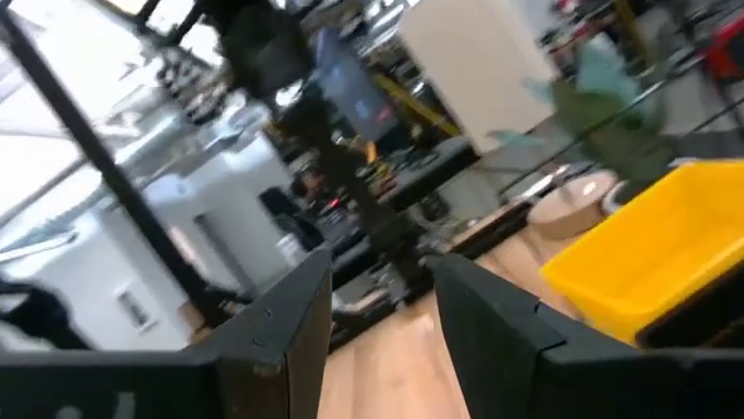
Along the direction of approach, how far does the yellow basket at pixel (x=675, y=238) lie ahead of the tips? Report lengths in inches.
7.7
Tell me if the yellow basket at pixel (x=675, y=238) is further right than the fingers.
yep
